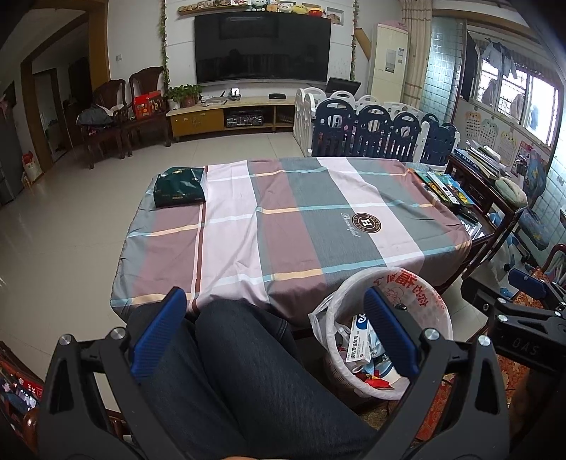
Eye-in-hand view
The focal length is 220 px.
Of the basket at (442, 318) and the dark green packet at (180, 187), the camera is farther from the dark green packet.
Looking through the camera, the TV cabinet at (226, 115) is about 2.195 m away.
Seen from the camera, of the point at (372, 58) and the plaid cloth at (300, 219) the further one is the point at (372, 58).
